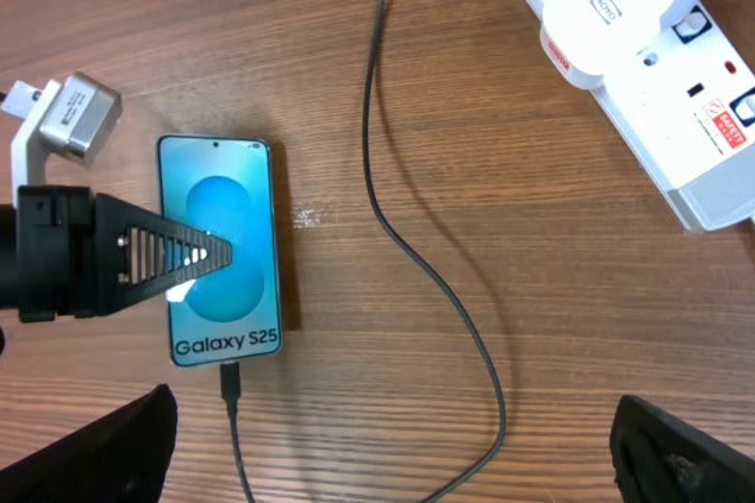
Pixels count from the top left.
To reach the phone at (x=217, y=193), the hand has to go left.
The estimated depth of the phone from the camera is 298 mm.
